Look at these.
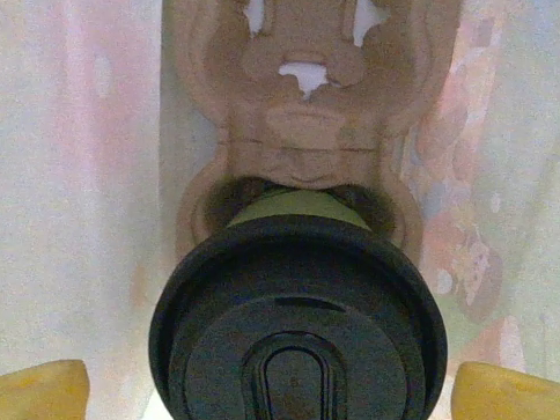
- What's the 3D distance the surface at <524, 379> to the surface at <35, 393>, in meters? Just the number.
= 0.086
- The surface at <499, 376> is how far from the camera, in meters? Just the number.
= 0.082
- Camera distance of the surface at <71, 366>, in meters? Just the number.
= 0.087
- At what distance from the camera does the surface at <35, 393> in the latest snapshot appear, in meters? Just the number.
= 0.075
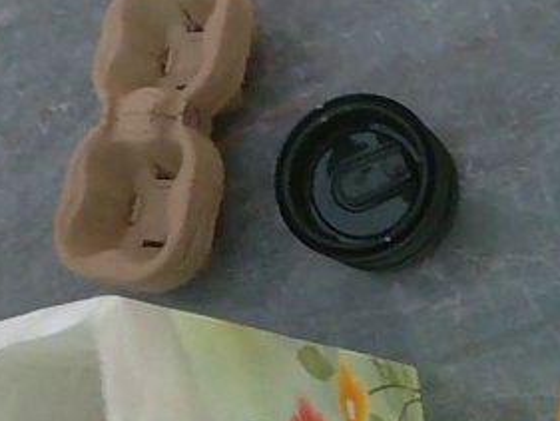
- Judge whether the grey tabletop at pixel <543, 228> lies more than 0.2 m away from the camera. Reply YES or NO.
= YES
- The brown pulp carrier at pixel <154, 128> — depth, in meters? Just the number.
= 0.488
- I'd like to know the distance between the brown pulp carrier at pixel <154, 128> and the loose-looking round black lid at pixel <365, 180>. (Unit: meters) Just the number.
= 0.143
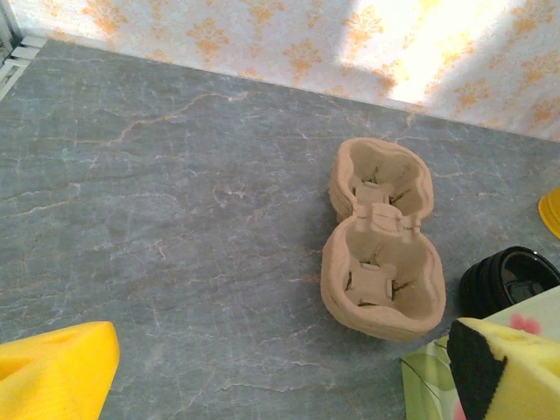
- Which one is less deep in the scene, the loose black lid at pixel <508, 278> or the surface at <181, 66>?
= loose black lid at pixel <508, 278>
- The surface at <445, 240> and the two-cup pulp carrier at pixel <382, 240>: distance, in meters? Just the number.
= 0.141
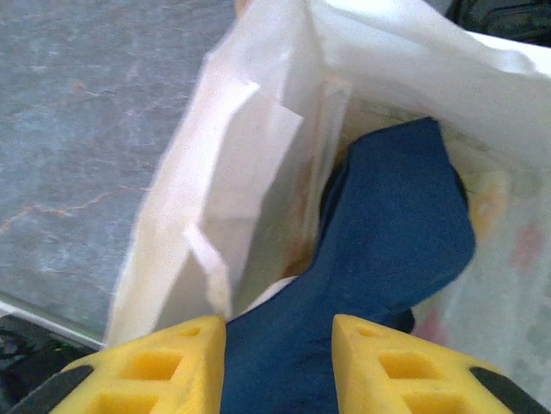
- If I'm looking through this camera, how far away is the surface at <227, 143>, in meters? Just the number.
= 0.084
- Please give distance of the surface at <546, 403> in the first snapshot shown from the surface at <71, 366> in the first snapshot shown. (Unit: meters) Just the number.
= 0.085
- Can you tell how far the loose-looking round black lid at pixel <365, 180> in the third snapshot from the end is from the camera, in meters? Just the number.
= 0.429
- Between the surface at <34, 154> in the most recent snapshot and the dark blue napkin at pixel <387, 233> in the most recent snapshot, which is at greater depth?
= surface at <34, 154> in the most recent snapshot
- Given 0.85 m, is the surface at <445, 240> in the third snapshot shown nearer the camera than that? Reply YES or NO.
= YES
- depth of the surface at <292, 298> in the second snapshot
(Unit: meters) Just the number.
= 0.489
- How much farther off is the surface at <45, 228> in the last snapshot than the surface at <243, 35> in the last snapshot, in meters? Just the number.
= 0.324
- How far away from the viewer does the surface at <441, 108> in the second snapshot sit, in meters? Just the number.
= 0.472
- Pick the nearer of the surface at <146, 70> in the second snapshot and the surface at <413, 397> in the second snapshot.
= surface at <413, 397> in the second snapshot
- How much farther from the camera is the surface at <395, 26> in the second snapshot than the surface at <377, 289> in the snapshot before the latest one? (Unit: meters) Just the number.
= 0.167
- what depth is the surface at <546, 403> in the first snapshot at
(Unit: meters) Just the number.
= 0.073
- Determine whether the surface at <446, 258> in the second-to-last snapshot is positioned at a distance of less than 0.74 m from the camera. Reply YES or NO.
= YES
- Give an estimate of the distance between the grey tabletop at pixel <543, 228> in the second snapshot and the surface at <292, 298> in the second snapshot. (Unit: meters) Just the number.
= 0.154
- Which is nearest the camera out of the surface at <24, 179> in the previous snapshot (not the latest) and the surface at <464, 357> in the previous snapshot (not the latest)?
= surface at <464, 357> in the previous snapshot (not the latest)
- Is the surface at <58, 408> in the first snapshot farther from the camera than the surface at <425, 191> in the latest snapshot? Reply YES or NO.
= NO
